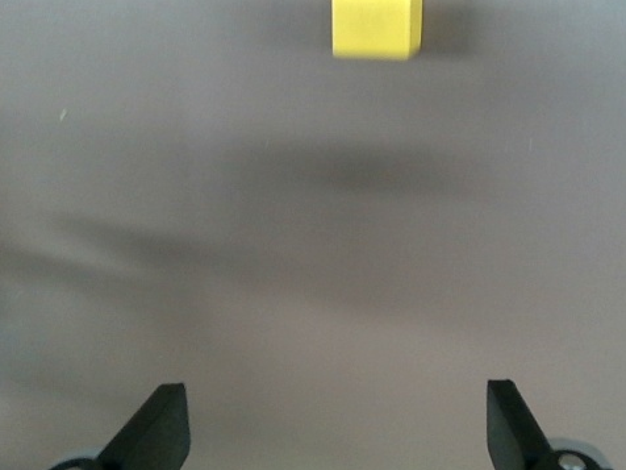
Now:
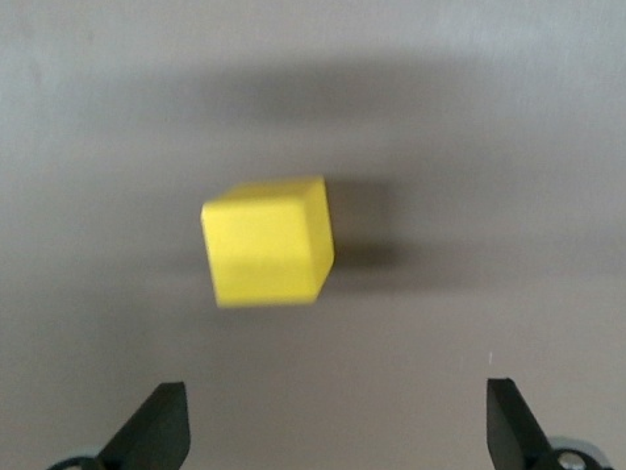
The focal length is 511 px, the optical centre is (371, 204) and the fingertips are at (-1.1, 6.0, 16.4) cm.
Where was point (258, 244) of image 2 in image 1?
[372, 7]
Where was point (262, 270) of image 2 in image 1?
[371, 29]
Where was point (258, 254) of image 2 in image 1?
[370, 15]
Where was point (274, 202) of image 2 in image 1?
out of view
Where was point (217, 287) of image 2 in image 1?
[334, 38]
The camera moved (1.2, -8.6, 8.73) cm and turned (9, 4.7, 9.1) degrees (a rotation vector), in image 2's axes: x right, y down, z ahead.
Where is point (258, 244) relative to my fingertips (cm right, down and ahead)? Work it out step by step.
Match in image 1: (372, 7)
Lens distortion: small
Without the rotation = (372, 7) rotated by (-9, -4.7, -9.1) degrees = (307, 99)
Parallax in y = 99 - 244 = -145 px
Pixels from centre = 99 - 204 = -105 px
Depth = (focal length · move down - pixels from centre · move ahead) / parallax = (511 · (-8.6) - (-105) · 8.73) / (-145) = (-4394.6 - (-916.65)) / (-145) = -3477.95 / (-145) = 24.0 cm
Right of the camera = (x - centre x) · depth / focal length = (258 - 371) · 24.0 / 511 = -5.3 cm
Down from the camera = (y - centre y) · depth / focal length = (244 - 204) · 24.0 / 511 = 1.9 cm
From the fingertips = (right, down, depth) - fingertips = (-5.3, 1.9, 24.0) - (-1.1, 6.0, 16.4) = (-4.2, -4.1, 7.6) cm
Between the fingers? no
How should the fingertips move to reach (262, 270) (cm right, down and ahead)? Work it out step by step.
Match in image 1: (371, 29)
Lens distortion: small
Without the rotation = (371, 29) rotated by (-9, -4.7, -9.1) degrees = (309, 119)
Parallax in y = 119 - 270 = -151 px
Pixels from centre = 119 - 204 = -85 px
Depth = (focal length · move down - pixels from centre · move ahead) / parallax = (511 · (-8.6) - (-85) · 8.73) / (-151) = (-4394.6 - (-742.05)) / (-151) = -3652.55 / (-151) = 24.2 cm
Right of the camera = (x - centre x) · depth / focal length = (262 - 371) · 24.2 / 511 = -5.2 cm
Down from the camera = (y - centre y) · depth / focal length = (270 - 204) · 24.2 / 511 = 3.1 cm
From the fingertips = (right, down, depth) - fingertips = (-5.2, 3.1, 24.2) - (-1.1, 6.0, 16.4) = (-4.1, -2.9, 7.8) cm
Between the fingers? no
